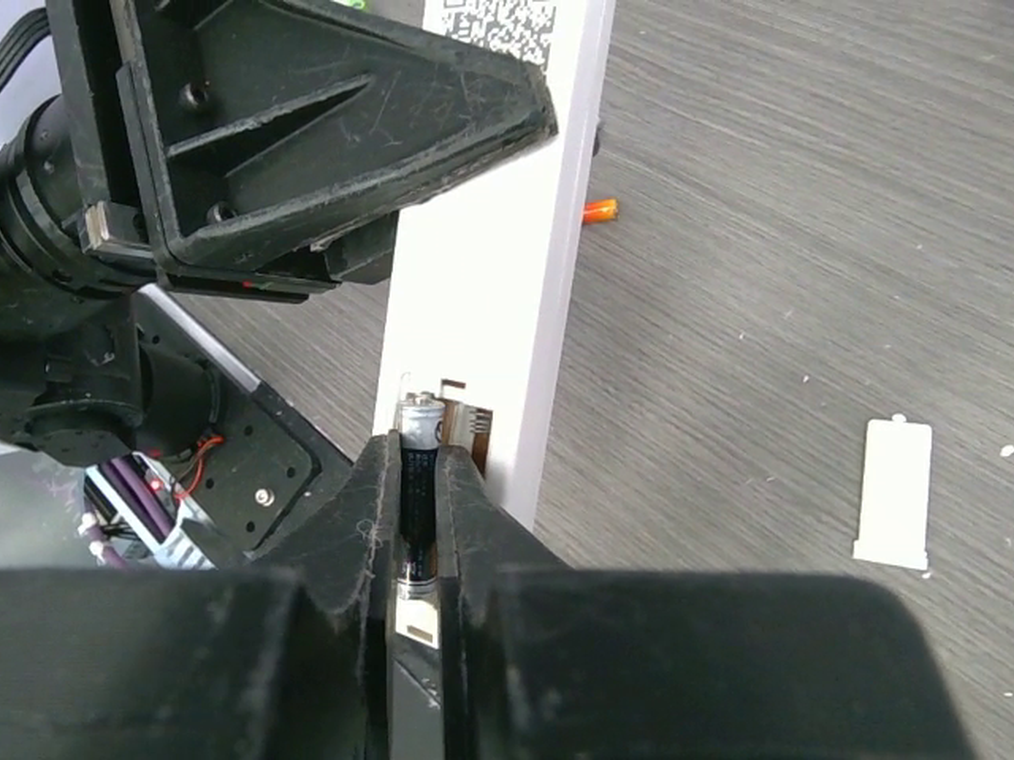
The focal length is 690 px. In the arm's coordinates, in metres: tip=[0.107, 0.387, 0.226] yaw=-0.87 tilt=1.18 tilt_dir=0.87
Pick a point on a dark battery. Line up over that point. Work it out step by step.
Dark battery: at (419, 423)
Where the gripper would land: (590, 518)
Gap right in the picture ≈ 0.005 m (measured in the arm's xy plane; from this camera angle, the point appears left of the landing spot)
Gap up in the picture ≈ 0.006 m
Picture right, in the arm's axes = (cos(yaw), sin(yaw)) = (cos(-0.87), sin(-0.87)) = (0.645, -0.764)
Picture up, in the arm's axes = (-sin(yaw), cos(yaw)) = (0.764, 0.645)
Move = gap right · picture right + gap up · picture up = 0.005 · (0.645, -0.764) + 0.006 · (0.764, 0.645) = (0.008, 0.000) m
Goal = tip + move = (0.107, 0.387) + (0.008, 0.000) = (0.115, 0.387) m
Length of the move = √(0.008² + 0.000²) = 0.008 m
Lined up before moving (within 0.02 m)? 0.008 < 0.02, so yes
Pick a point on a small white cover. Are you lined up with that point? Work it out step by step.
Small white cover: at (899, 493)
Where the gripper would land: (590, 518)
Gap right in the picture ≈ 0.133 m
Gap up in the picture ≈ 0.008 m
Picture right, in the arm's axes = (cos(yaw), sin(yaw)) = (cos(-0.87), sin(-0.87)) = (0.645, -0.764)
Picture up, in the arm's axes = (-sin(yaw), cos(yaw)) = (0.764, 0.645)
Move = gap right · picture right + gap up · picture up = 0.133 · (0.645, -0.764) + 0.008 · (0.764, 0.645) = (0.092, -0.096) m
Goal = tip + move = (0.107, 0.387) + (0.092, -0.096) = (0.199, 0.291) m
Length of the move = √(0.092² + (-0.096)²) = 0.133 m
Lined up (within 0.02 m)? 0.133 ≥ 0.02, so no
